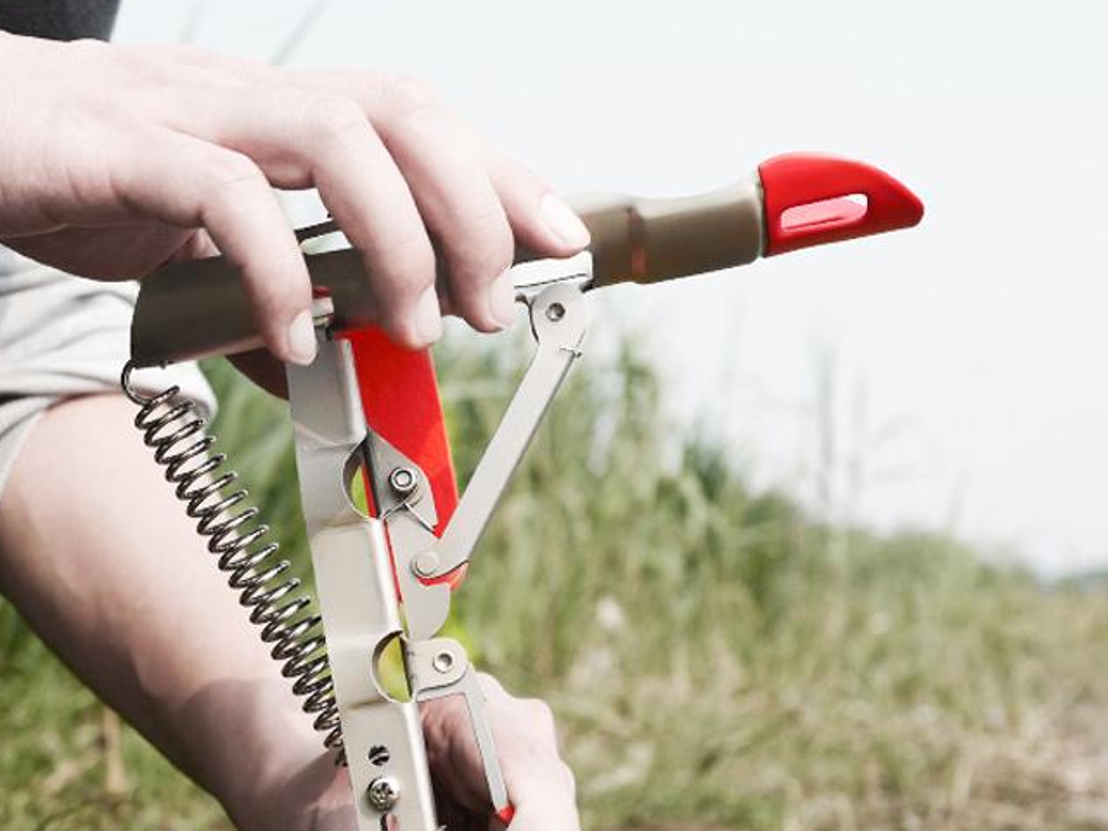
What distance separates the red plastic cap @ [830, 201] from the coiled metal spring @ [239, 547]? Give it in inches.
6.1 inches
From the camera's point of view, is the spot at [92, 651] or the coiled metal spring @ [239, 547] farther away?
the spot at [92, 651]
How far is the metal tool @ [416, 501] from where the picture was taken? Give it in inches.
23.0 inches
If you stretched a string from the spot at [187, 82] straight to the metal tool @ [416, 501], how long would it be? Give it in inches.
4.0 inches
